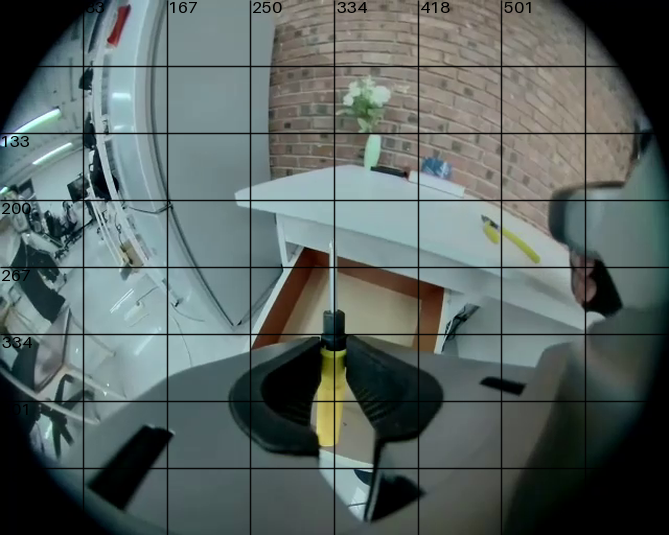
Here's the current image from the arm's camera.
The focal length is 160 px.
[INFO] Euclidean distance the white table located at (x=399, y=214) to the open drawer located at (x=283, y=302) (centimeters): 25.1
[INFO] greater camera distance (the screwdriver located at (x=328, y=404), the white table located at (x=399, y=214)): white table
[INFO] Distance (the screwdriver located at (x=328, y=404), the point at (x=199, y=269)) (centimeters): 60.2
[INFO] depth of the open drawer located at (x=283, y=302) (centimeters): 29.6
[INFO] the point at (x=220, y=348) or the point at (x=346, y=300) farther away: point at (x=220, y=348)
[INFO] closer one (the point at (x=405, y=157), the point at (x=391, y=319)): point at (x=391, y=319)
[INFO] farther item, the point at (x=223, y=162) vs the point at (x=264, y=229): point at (x=264, y=229)
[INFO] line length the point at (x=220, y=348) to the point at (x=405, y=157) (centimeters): 124.3
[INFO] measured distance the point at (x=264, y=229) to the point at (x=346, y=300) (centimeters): 62.7
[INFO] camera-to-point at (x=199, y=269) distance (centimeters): 46.1
